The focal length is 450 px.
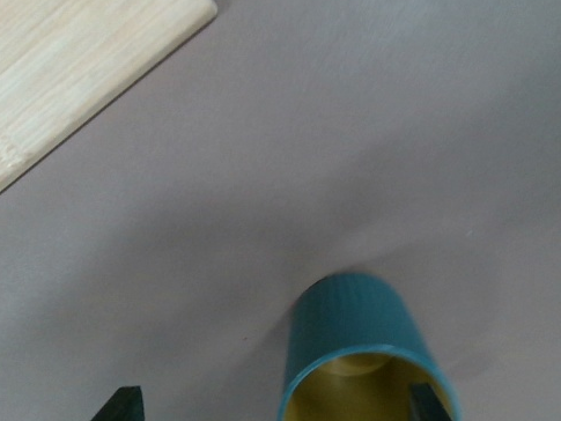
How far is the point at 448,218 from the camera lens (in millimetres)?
263

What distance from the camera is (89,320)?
292 mm

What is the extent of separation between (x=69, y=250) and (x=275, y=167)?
0.455ft

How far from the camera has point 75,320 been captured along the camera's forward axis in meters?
0.292

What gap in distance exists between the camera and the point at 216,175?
267mm

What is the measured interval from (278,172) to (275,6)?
90 millimetres

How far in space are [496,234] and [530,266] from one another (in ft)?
0.101

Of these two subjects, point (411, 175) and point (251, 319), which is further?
point (251, 319)

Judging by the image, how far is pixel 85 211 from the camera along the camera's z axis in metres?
0.277

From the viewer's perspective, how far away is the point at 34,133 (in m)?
0.247

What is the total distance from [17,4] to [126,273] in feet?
0.511

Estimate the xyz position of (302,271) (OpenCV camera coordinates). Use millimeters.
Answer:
(14, 38, 276)

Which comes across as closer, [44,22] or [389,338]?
[389,338]

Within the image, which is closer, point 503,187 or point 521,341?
point 503,187

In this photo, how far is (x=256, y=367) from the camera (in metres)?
0.293

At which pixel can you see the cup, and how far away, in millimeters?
(356, 414), 246 millimeters

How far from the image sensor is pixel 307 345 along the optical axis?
0.211 m

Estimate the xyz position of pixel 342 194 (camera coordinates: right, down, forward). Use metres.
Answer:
(0.037, -0.009, 0.264)
